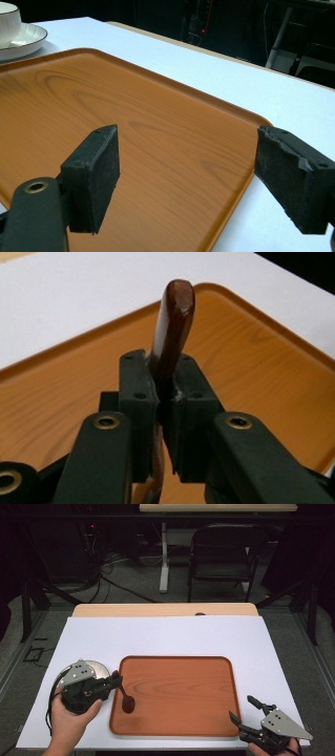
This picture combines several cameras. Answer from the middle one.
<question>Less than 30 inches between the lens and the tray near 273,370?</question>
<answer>Yes.</answer>
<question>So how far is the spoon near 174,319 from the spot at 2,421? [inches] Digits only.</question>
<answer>9.6</answer>
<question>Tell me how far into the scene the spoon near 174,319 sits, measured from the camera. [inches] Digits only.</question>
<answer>3.2</answer>
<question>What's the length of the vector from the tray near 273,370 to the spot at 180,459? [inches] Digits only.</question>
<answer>12.7</answer>
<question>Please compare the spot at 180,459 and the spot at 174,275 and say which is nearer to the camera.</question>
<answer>spot at 180,459</answer>
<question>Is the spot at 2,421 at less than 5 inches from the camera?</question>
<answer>No.</answer>
